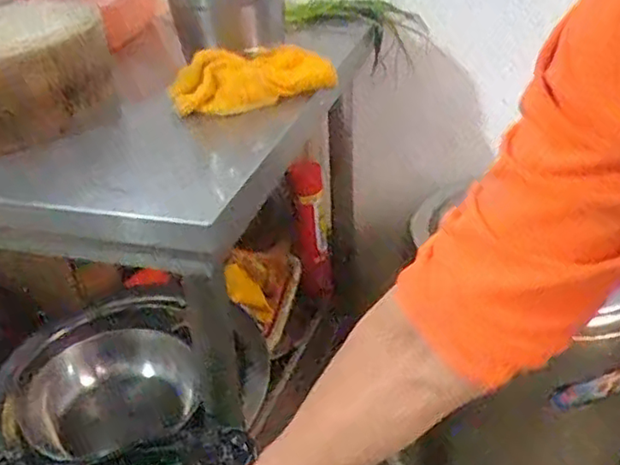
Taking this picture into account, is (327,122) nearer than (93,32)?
No

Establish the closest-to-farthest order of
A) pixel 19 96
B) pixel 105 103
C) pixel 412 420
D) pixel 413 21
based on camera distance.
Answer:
pixel 412 420 → pixel 19 96 → pixel 105 103 → pixel 413 21

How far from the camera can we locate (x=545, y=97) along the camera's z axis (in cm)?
27.0

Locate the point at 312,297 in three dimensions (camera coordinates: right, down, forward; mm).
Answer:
(5, 132, 1319)

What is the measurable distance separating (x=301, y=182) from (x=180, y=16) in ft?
1.311

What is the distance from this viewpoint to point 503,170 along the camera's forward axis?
0.957 ft

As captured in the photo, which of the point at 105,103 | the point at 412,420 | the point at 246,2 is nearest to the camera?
the point at 412,420

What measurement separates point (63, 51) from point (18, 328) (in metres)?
0.860

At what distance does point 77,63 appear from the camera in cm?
81.5

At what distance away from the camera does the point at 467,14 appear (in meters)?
1.264

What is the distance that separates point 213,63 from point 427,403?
0.526 meters

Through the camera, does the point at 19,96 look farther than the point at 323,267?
No

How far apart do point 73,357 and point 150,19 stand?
23.72 inches

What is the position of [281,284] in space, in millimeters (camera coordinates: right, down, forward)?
(-55, 101, 1255)

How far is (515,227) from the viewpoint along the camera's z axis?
0.282 meters

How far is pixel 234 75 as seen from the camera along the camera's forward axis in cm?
80.8

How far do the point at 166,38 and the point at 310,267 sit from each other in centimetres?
52.8

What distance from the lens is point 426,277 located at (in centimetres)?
34.4

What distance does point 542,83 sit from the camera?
10.60 inches

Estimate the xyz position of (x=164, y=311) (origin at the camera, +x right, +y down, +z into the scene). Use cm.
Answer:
(-25.9, 14.1, 114.6)

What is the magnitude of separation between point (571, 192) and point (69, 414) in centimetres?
97.3

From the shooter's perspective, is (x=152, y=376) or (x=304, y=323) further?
(x=304, y=323)

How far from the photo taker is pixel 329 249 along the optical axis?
4.366 feet
